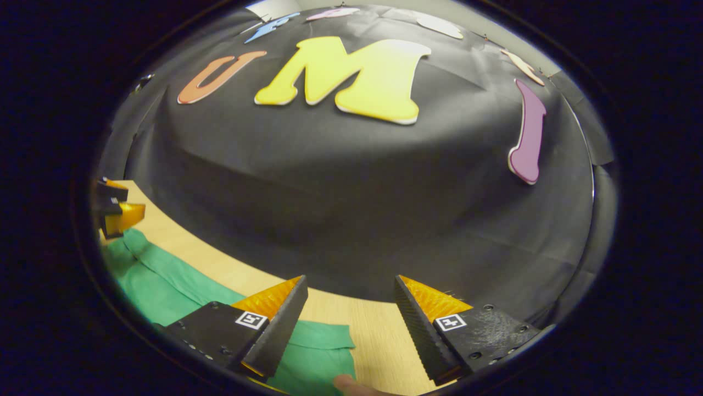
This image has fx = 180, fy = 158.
Query: How far into the scene is the point at (262,177), counting from the camera?
A) 149 millimetres
B) 79 millimetres
C) 281 millimetres
Result: C) 281 millimetres
Query: need distance the point at (262,177) to the point at (288,155)
A) 229 millimetres
B) 121 millimetres
C) 64 millimetres
Result: C) 64 millimetres
Query: Along the viewing direction, how far away is the point at (335,100)?
A) 132 millimetres
B) 264 millimetres
Result: B) 264 millimetres
Query: Estimate depth: the point at (244,265).
A) 103 millimetres
B) 172 millimetres
C) 286 millimetres
Result: C) 286 millimetres
